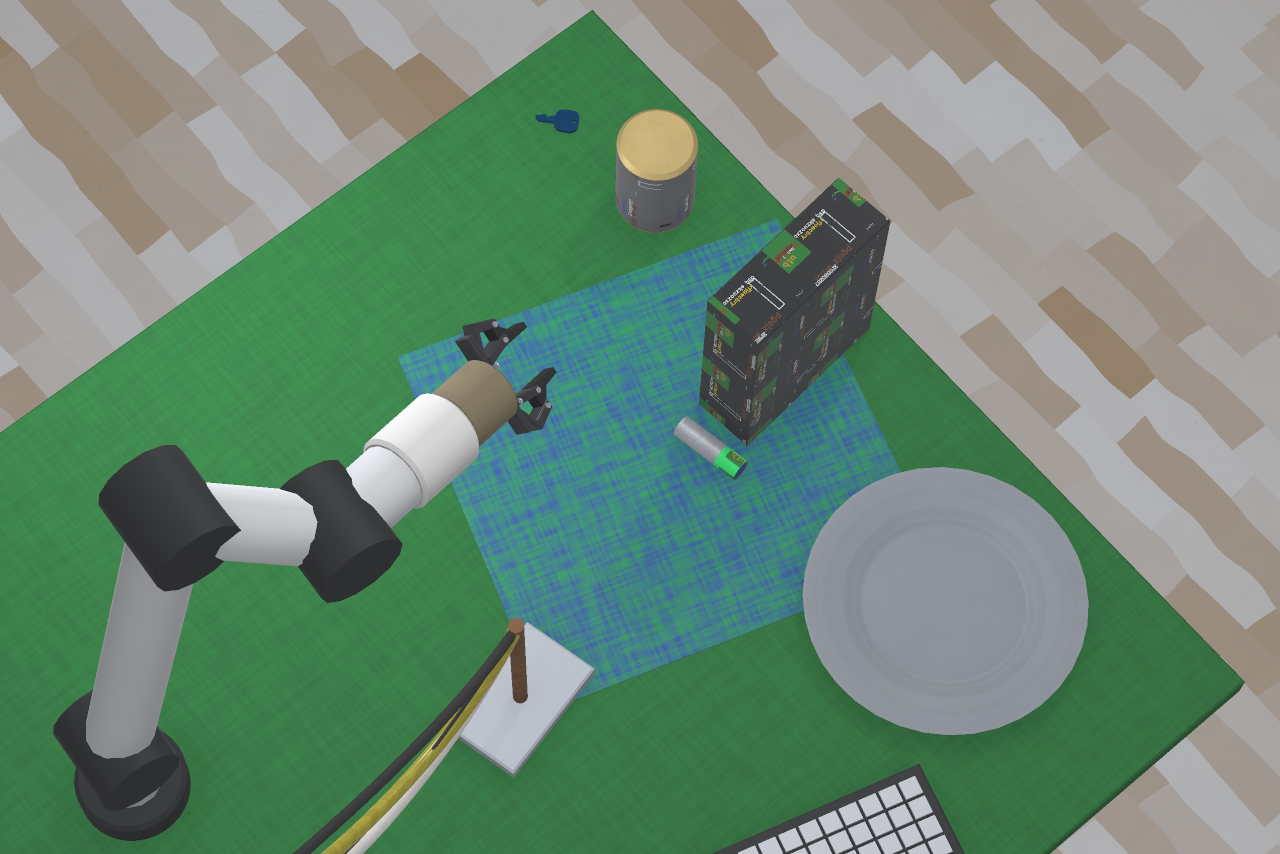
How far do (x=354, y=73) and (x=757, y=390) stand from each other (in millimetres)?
1373

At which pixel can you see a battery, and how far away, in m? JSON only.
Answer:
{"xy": [710, 447], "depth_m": 2.735}

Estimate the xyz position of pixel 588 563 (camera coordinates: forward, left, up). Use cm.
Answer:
(271.0, 4.6, -12.2)

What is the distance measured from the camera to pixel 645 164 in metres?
2.751

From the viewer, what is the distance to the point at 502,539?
271.8 centimetres

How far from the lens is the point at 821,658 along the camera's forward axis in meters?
2.661

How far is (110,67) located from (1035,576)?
5.463 ft

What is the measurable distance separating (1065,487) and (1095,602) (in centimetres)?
96.7

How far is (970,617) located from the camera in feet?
8.828

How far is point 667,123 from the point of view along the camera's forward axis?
2.768 m

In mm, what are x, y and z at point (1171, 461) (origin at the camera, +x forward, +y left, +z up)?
(3677, -642, -42)

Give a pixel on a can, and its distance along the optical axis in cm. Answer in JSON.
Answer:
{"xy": [656, 170], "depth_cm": 274.9}

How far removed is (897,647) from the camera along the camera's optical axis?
8.787 feet

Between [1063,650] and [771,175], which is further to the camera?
[771,175]

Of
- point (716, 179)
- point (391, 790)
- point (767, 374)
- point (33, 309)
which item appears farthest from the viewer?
point (33, 309)

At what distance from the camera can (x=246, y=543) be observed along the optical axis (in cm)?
222.2

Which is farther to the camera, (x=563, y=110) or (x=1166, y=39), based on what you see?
(x=1166, y=39)

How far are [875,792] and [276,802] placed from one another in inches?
20.27

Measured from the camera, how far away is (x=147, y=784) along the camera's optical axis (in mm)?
2510
